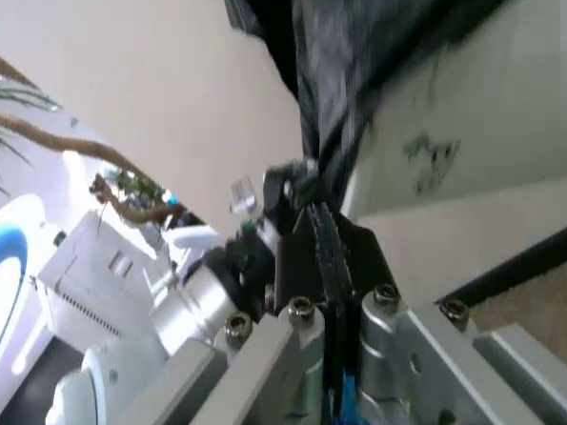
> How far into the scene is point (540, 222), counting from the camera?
The camera is 548 millimetres from point (540, 222).
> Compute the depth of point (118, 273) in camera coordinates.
That's 1278 millimetres.
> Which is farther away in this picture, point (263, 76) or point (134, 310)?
Point (134, 310), it's more distant.
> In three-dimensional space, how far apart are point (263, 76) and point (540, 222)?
About 531 millimetres, straight-line.
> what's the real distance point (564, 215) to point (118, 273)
About 1401 millimetres, straight-line.
